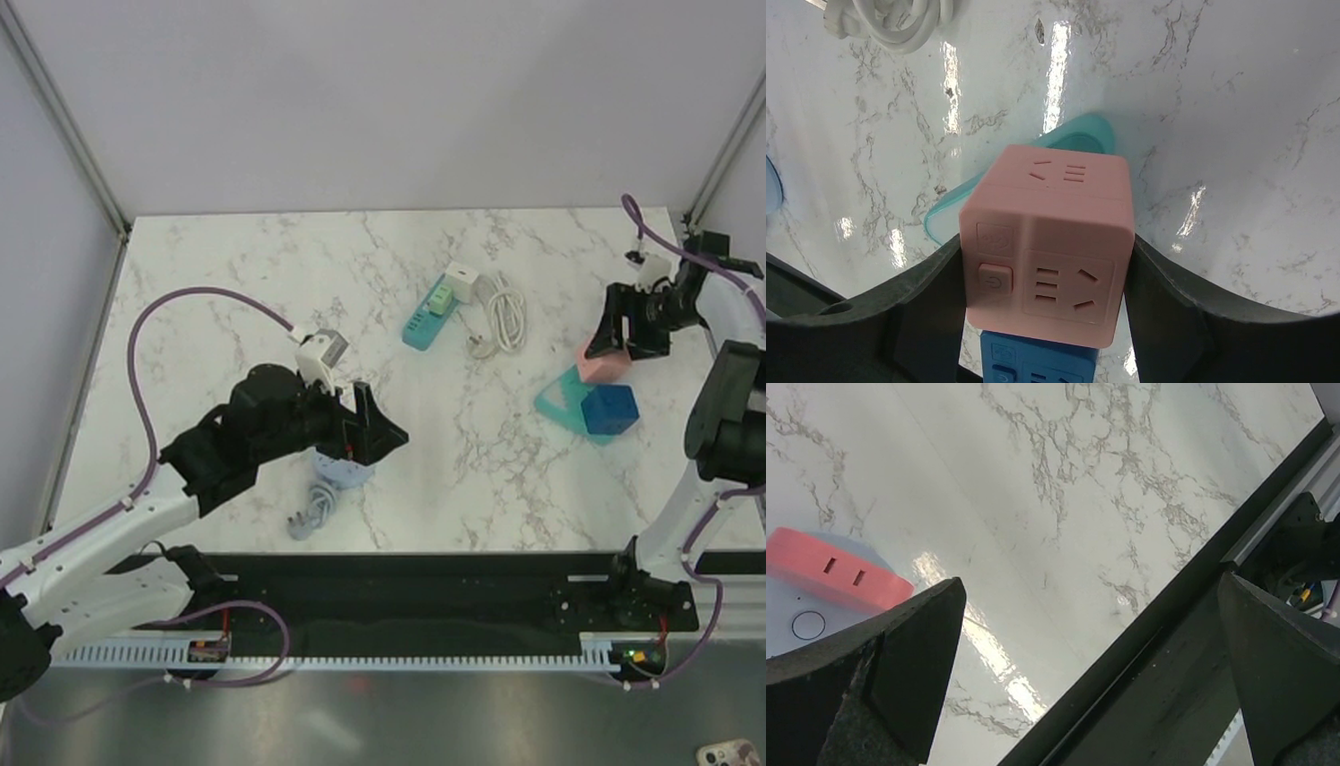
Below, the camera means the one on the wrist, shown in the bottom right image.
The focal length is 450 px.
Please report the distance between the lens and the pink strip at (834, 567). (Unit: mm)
191 millimeters
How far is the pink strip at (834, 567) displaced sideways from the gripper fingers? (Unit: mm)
111 millimeters to the left
